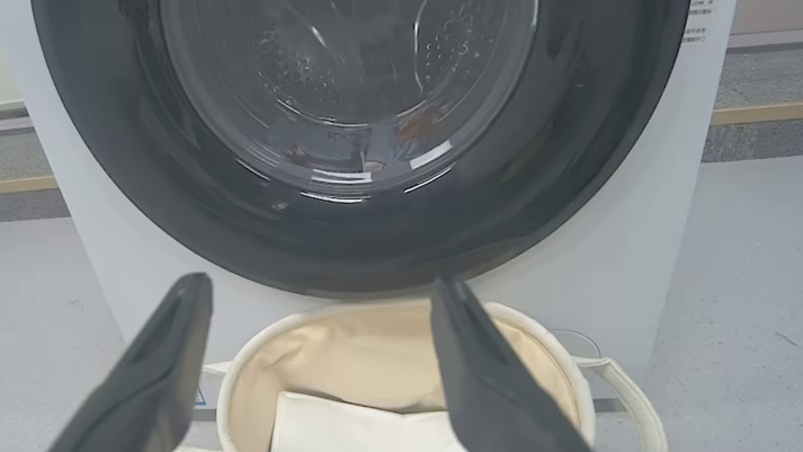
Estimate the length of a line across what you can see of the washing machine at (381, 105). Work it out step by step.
Real size ≈ 59.6 cm
Edges: (27, 105), (712, 105)
Apparent size = 712 - 27 = 685 px
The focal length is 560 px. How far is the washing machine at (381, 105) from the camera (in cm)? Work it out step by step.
Depth = focal length · real size / apparent size = 560 · 59.6 / 685 = 48.7 cm
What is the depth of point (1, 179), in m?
1.32
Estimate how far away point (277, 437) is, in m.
0.56
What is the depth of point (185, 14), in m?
0.46
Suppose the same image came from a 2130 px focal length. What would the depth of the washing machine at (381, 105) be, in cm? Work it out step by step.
Depth = focal length · real size / apparent size = 2130 · 59.6 / 685 = 185.3 cm
